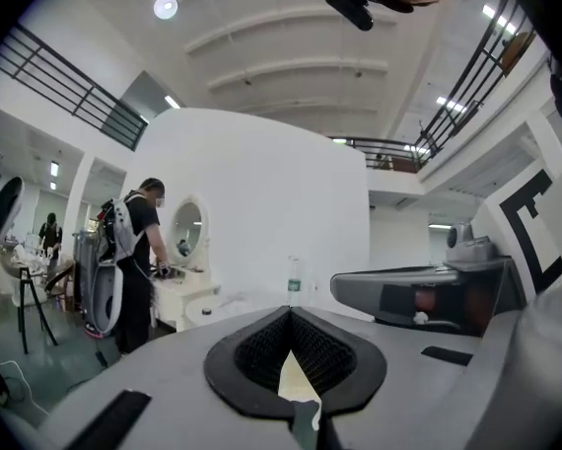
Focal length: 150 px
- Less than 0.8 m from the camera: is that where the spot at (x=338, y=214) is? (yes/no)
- No.
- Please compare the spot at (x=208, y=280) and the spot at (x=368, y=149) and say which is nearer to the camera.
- The spot at (x=208, y=280).
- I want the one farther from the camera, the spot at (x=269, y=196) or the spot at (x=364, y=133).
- The spot at (x=364, y=133).
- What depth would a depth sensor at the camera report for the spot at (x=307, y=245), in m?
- 1.1 m.
